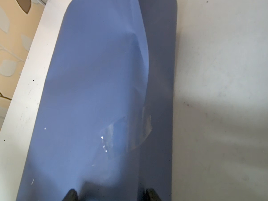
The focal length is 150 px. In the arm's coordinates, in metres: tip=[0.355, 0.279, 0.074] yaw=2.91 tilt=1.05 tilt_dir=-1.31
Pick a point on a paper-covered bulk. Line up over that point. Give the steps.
Paper-covered bulk: pixel (96, 86)
Spot straight below the gripper: (110, 197)
Gap right in the picture ≈ -0.001 m
Gap up in the picture ≈ 0.070 m
Picture right, in the arm's axes = (cos(yaw), sin(yaw)) = (cos(2.91), sin(2.91)) = (-0.973, 0.230)
Picture up, in the arm's axes = (-sin(yaw), cos(yaw)) = (-0.230, -0.973)
Move = gap right × picture right + gap up × picture up = -0.001 × (-0.973, 0.230) + 0.070 × (-0.230, -0.973) = (-0.015, -0.068) m
New position = tip + move = (0.355, 0.279) + (-0.015, -0.068) = (0.340, 0.211) m
Distance to move = √((-0.015)² + (-0.068)²) = 0.070 m
Lined up before moving (within 0.02 m)? 0.070 ≥ 0.02, so no
